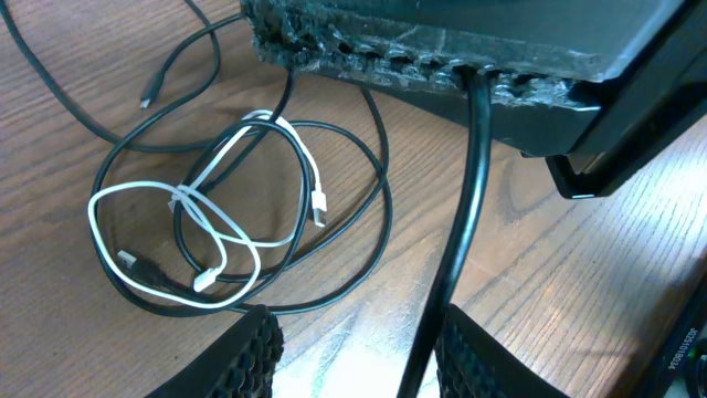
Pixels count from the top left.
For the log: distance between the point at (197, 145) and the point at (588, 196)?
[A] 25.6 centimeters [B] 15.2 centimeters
A
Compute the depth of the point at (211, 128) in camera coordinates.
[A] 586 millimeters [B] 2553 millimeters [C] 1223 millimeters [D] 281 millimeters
D
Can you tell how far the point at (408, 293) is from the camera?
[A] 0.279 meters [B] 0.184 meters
A
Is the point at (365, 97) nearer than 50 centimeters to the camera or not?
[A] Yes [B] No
A
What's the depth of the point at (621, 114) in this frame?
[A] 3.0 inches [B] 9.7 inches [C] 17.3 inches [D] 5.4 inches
A
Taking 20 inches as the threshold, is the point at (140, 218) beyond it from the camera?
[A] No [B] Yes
A
